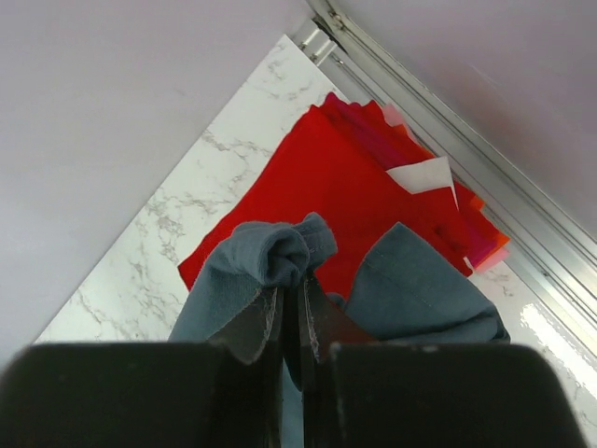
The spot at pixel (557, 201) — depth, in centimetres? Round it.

The depth is 34 centimetres.

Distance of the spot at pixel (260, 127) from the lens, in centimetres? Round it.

About 53 centimetres from the camera.

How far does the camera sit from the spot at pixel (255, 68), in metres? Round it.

0.55 metres from the camera.

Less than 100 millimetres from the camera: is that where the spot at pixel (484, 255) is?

No

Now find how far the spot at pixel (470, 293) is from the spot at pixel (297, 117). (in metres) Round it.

Roughly 0.38 metres.

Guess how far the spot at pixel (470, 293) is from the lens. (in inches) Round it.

Its depth is about 7 inches.

